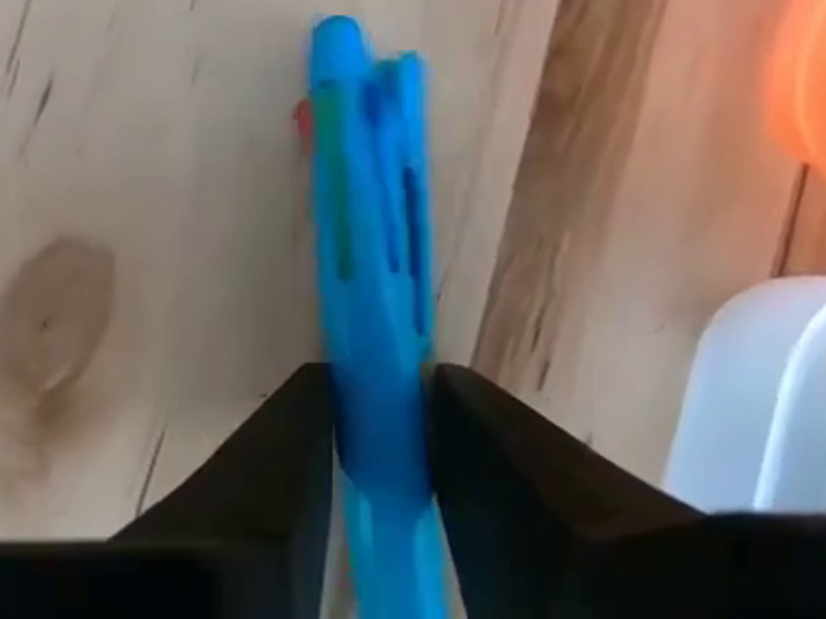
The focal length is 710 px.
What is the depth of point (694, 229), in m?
0.10
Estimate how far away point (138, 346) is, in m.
0.10
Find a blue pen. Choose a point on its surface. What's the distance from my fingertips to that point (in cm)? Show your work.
Where the fingertips would meet: pixel (378, 388), depth ~ 10.9 cm
Blue pen: pixel (368, 248), depth ~ 8.5 cm
Ahead = object depth - fingertip depth = 8.5 - 10.9 = -2.4 cm
Right of the fingertips ~ -0.4 cm
Down from the fingertips ~ -2.1 cm
Straight-line distance = sqrt(ahead**2 + right**2 + down**2) = sqrt((-2.4)**2 + (-0.4)**2 + (-2.1)**2) = 3.2 cm
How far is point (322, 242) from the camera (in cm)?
8.8
